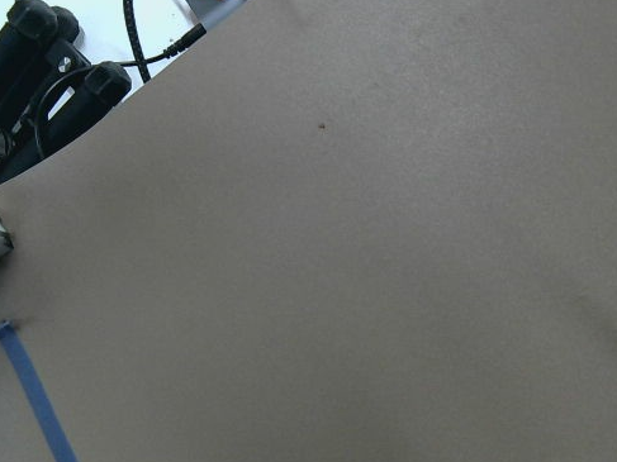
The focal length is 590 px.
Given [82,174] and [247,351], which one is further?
[82,174]

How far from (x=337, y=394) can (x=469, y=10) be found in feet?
0.576

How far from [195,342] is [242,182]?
0.076 m

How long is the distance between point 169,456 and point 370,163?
0.512 ft

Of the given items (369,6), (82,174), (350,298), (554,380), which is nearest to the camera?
(554,380)

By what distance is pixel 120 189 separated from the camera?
0.287 meters

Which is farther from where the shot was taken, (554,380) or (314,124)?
(314,124)

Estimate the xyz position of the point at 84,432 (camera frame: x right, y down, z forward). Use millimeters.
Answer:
(-104, 93, 268)

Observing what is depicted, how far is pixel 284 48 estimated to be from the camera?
0.916 feet

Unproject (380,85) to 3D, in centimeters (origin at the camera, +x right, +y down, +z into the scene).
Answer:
(3.2, -6.5, 26.4)

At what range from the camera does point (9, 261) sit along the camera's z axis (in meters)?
0.294

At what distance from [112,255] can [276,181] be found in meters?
0.089

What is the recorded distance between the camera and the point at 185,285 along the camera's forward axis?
0.884 feet

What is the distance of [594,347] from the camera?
0.225 metres

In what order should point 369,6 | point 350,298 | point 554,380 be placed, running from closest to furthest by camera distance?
point 554,380
point 350,298
point 369,6

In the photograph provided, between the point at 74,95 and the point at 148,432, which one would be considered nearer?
the point at 148,432

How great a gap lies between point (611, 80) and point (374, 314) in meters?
0.134

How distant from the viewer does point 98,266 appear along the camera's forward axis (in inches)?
11.11

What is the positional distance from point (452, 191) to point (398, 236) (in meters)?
0.029

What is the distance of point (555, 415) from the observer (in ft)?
0.732

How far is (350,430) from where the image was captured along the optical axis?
240 millimetres

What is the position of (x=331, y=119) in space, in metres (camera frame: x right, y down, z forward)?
(0.010, -0.051, 0.267)

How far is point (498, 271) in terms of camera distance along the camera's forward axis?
238mm
